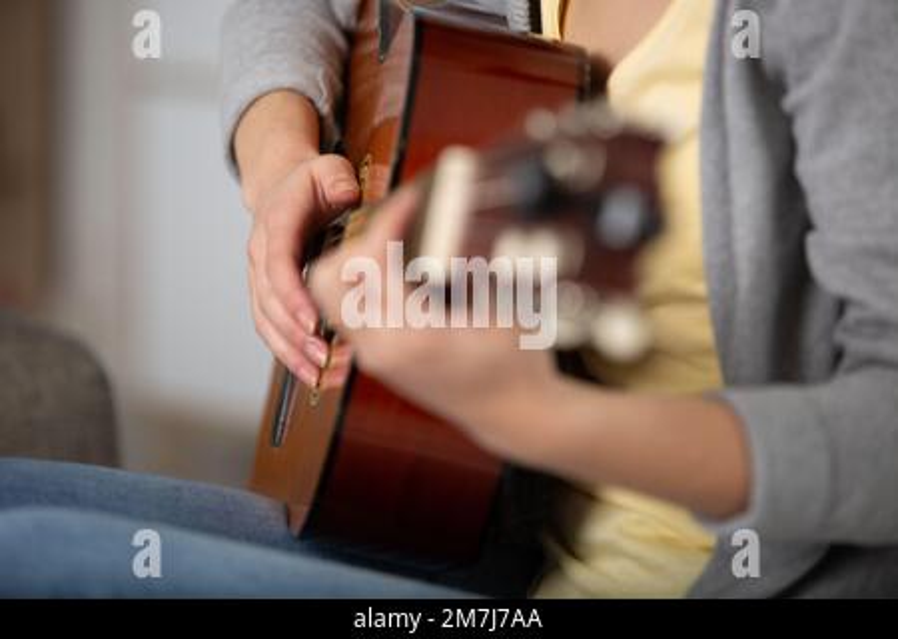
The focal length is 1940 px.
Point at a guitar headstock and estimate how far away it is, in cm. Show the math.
Location: (557, 218)
Opposite edges: (451, 148), (649, 334)
Span in the image = √((649 − 451)² + (334 − 148)²) = 272 px
True span ≈ 9.0 cm
Depth = focal length × true span ÷ span in the image = 1940 × 9.0 ÷ 272 = 64.2 cm
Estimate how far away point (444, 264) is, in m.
0.678
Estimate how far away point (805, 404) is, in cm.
73.8
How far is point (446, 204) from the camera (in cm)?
66.9
